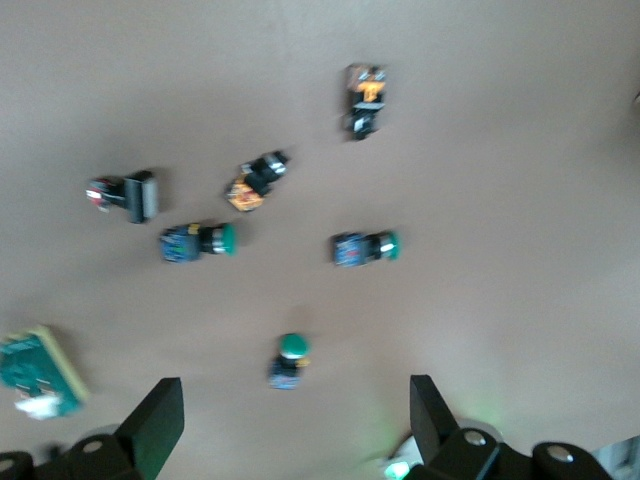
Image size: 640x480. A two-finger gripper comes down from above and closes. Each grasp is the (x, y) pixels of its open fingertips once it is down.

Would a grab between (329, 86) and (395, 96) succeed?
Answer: Yes

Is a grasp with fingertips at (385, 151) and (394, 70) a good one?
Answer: No

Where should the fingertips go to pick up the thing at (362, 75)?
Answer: [[362, 143], [366, 60]]

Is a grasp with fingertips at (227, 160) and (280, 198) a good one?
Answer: Yes

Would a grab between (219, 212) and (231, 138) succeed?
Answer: No

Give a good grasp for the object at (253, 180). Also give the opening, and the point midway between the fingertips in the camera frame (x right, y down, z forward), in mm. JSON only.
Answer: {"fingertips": [[235, 160], [278, 191]], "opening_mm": 59, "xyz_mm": [-72, -73, 432]}

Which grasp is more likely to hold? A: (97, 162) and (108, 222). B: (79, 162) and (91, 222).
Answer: A

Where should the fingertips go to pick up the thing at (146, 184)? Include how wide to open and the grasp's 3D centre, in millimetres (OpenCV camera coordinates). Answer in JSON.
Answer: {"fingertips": [[123, 154], [135, 230]], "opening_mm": 85, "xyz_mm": [-207, -51, 413]}

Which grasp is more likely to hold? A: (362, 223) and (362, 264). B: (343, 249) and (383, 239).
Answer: A

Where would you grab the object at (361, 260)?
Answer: [[363, 218], [365, 268]]

